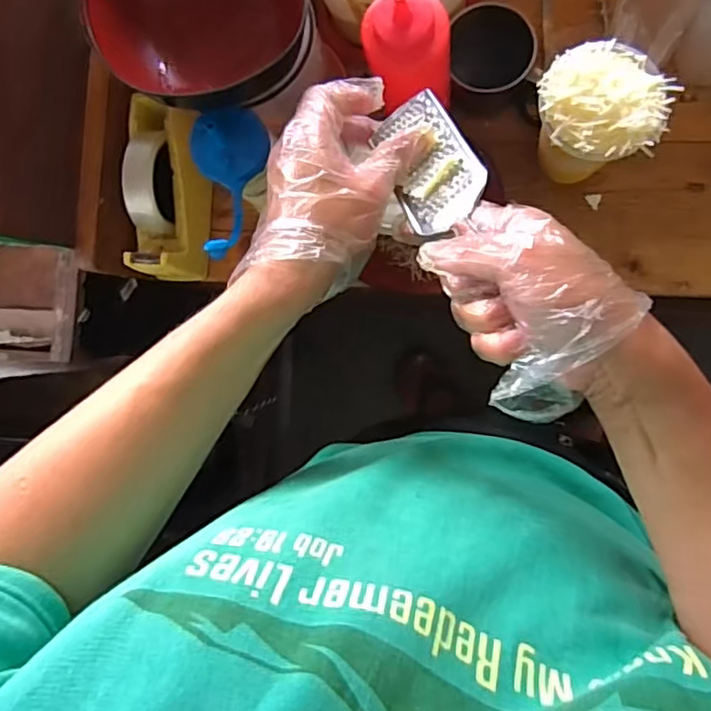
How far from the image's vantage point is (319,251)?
1.128ft

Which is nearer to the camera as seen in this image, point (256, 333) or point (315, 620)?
point (315, 620)

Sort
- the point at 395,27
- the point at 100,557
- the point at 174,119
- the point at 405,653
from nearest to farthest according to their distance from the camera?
1. the point at 405,653
2. the point at 100,557
3. the point at 395,27
4. the point at 174,119

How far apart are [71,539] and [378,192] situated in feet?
0.844

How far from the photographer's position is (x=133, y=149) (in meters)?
0.533

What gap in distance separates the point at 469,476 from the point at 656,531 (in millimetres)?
112

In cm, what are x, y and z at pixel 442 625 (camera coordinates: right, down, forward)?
(3.8, 11.3, 28.0)

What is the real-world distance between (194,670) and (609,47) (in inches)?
18.27

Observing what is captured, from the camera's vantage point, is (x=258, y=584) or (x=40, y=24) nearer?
(x=258, y=584)

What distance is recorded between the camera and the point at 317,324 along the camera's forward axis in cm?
154.1

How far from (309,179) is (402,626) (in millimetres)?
234

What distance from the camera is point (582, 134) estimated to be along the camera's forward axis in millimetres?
433

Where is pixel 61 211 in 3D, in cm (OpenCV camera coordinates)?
(-26.1, -13.1, 54.0)

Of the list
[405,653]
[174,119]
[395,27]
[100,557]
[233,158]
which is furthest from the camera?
[174,119]

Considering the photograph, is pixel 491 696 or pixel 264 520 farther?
pixel 264 520

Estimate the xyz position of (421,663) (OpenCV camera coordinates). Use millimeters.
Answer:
(27, 120, 262)

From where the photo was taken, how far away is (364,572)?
29.4 centimetres

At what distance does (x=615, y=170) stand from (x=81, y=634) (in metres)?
0.560

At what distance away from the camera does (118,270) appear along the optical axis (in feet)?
1.955

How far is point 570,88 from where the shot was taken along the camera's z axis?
42.7cm

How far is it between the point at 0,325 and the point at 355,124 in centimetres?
84.6

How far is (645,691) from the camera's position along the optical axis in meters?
0.246

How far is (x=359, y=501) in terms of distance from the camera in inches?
13.60
